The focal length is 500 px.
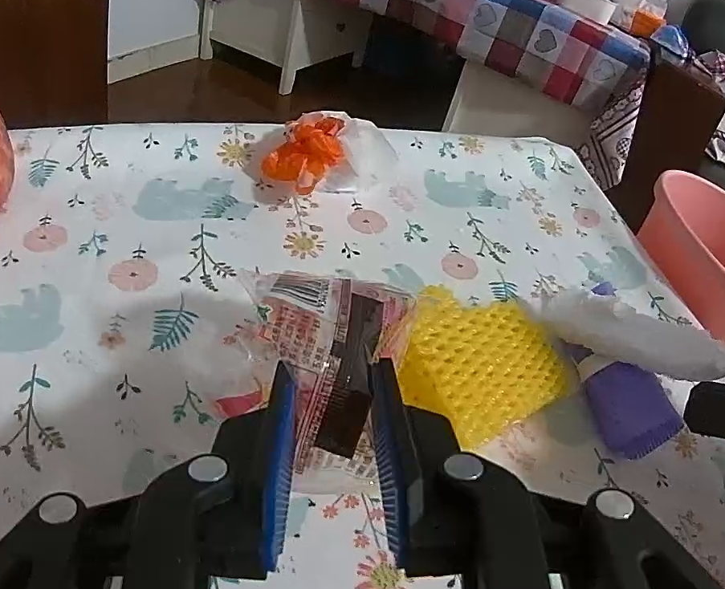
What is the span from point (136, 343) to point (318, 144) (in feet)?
0.458

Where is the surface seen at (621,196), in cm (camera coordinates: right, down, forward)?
(58.7, -21.0, 99.6)

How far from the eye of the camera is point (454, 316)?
20.7 centimetres

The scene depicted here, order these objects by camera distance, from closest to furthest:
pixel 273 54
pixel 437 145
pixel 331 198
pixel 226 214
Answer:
pixel 226 214, pixel 331 198, pixel 437 145, pixel 273 54

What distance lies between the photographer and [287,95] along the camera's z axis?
141.7 cm

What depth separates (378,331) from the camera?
4.72 inches

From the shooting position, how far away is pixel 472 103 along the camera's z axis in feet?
3.838

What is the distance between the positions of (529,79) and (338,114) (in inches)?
35.98

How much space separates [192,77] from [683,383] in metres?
1.530

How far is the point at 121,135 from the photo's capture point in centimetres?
26.0

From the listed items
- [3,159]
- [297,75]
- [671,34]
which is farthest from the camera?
[297,75]

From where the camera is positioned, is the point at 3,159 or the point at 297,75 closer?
the point at 3,159

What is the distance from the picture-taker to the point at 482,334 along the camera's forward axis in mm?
205

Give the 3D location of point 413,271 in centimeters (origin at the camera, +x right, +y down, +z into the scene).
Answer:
(2.7, -1.2, 26.2)

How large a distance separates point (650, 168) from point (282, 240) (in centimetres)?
98.2

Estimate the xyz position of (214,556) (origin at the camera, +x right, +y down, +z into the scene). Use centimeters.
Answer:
(-2.2, 4.1, 6.6)

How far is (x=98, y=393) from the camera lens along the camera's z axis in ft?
0.554

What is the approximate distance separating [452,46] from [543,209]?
0.878 metres

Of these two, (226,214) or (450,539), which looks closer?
(450,539)

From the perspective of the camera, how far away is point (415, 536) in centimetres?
7.0

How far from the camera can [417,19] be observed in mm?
1066

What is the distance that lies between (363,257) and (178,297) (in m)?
0.098

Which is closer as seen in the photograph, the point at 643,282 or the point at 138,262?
the point at 138,262
